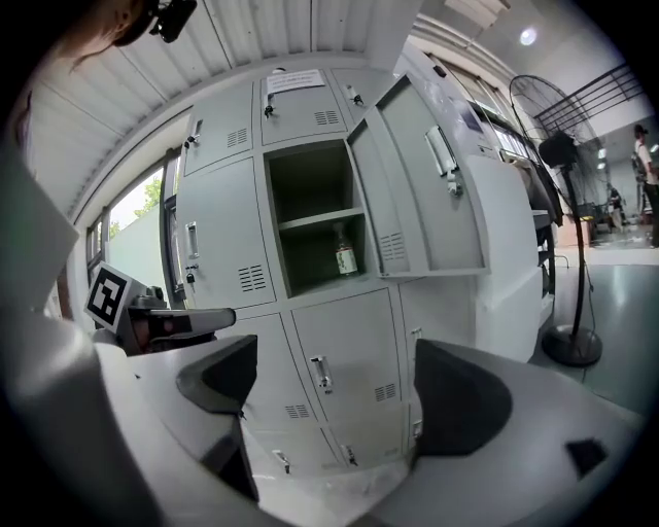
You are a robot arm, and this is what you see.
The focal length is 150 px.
1. When you look at this photo, can you tell me which of the two, pixel [396, 328] or pixel [426, 220], is positioned farther away from the camera that took it?
It's pixel [396, 328].
2. Determine the distance from the bottle at [346, 253] to pixel [423, 241]. (Unit: inches)
About 11.1 inches apart.
3. Who's closer to the camera, pixel [399, 200] or pixel [258, 320]?
Pixel [399, 200] is nearer the lens.
4. Is pixel [423, 241] more remote from the camera than pixel [197, 229]?
no
5. Please tell me the depth of the bottle at [346, 253] as seen from the camera. (Unit: inches)
Depth: 20.7 inches.
6. Kindly provide the distance between pixel [258, 320] and pixel [197, 229]. (Unit: inches)
approx 12.7 inches
7. What's the camera depth reading for pixel [388, 191], in inches?
I'd say 13.0 inches.
